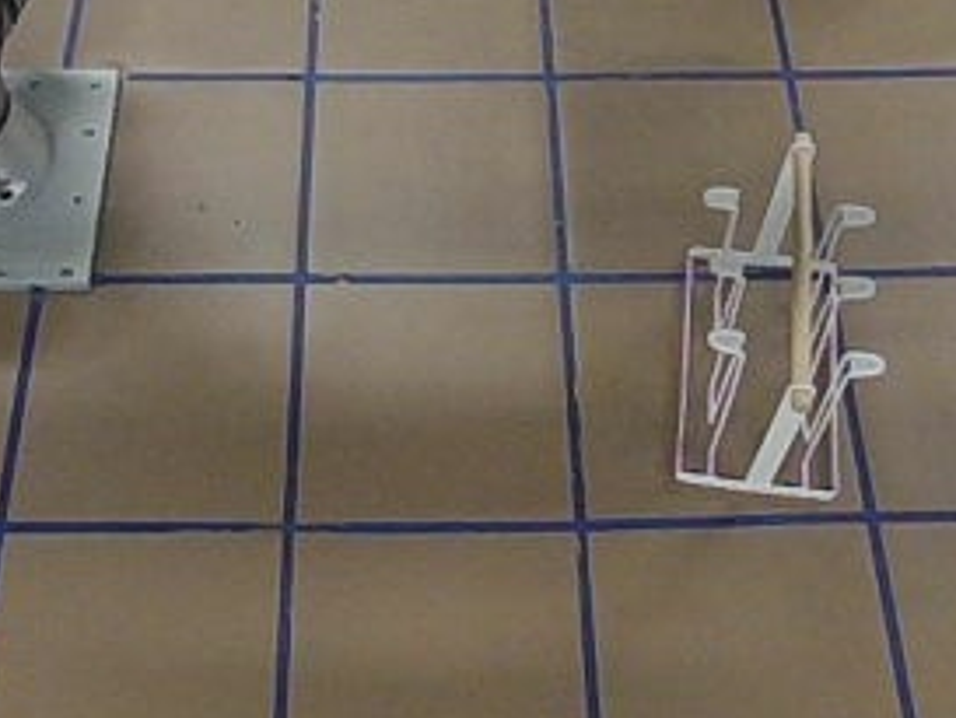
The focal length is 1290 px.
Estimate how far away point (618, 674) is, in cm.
100.2
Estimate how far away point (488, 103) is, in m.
1.281
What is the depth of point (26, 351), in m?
1.145
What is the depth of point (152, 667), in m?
1.007
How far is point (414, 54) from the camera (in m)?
1.312
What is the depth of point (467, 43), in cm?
132.0
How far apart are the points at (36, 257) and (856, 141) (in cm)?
78.5
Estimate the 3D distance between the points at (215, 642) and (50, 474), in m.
0.207
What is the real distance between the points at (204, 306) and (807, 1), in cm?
70.1
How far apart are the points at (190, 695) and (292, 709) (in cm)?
8.0
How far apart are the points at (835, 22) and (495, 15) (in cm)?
34.9
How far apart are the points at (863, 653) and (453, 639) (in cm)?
31.9
